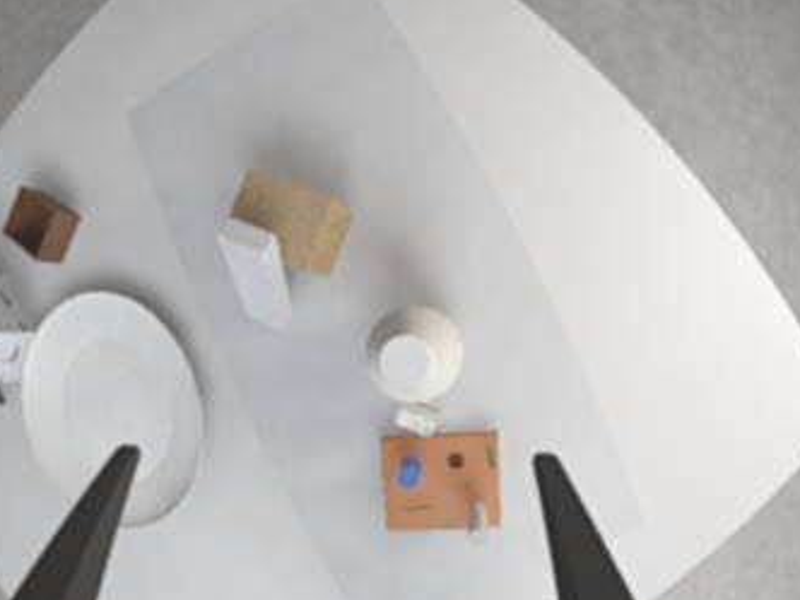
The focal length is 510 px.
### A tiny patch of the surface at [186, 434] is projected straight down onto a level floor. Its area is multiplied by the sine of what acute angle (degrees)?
67°

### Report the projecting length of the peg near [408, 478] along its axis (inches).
1.3 in

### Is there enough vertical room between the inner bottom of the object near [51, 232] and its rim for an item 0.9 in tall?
yep

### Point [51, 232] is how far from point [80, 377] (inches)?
6.8 in

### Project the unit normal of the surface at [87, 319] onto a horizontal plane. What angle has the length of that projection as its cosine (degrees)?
69°

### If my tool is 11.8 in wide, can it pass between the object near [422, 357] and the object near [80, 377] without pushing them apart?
nope

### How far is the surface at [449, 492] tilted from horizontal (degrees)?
0°

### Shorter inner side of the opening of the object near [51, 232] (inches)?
2.3 in

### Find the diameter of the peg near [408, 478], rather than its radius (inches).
0.8 in

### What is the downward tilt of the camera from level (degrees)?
83°

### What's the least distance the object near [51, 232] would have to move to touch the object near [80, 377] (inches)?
2.2 in

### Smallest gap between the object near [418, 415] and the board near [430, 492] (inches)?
0.7 in

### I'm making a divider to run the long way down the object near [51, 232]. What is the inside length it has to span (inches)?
3.1 in

